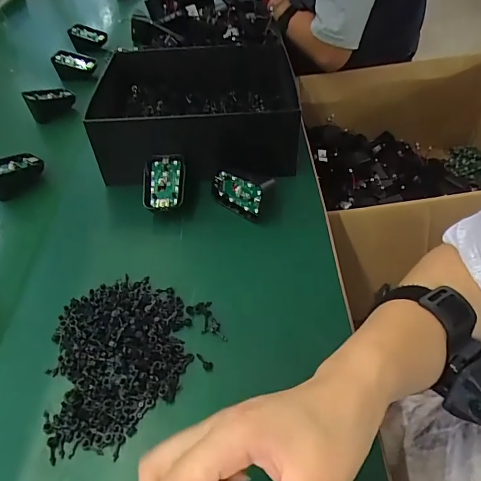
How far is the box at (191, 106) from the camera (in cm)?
52.4
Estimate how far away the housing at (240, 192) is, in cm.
44.1
